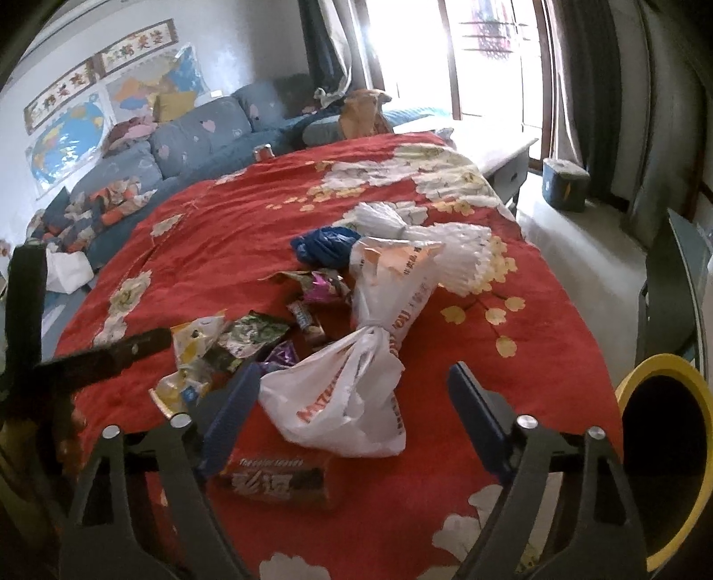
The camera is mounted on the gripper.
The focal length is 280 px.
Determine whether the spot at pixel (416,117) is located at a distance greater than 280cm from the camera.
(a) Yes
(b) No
(b)
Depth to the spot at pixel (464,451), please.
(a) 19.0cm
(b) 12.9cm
(b)
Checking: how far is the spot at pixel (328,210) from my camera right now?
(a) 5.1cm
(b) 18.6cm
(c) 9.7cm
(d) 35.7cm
(d)
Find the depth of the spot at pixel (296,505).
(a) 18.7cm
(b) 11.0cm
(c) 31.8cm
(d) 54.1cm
(b)
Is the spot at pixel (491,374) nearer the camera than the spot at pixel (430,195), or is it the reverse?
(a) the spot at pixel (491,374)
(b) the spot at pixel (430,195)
(a)
